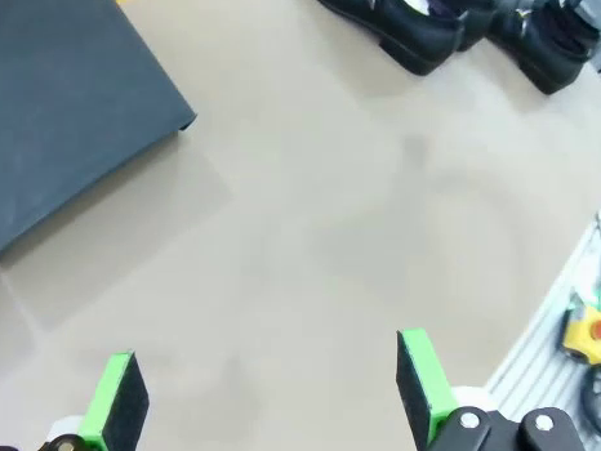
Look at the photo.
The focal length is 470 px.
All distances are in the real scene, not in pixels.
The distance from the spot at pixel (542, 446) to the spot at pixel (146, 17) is fifty-four centimetres.
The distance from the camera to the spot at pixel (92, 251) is thirty-nine centimetres.
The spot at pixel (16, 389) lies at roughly thirty-three centimetres from the camera.
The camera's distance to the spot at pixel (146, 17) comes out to forty-eight centimetres.
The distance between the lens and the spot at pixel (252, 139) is forty-seven centimetres.
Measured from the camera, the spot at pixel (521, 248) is fifty-four centimetres away.
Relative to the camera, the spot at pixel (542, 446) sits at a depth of eight centimetres.
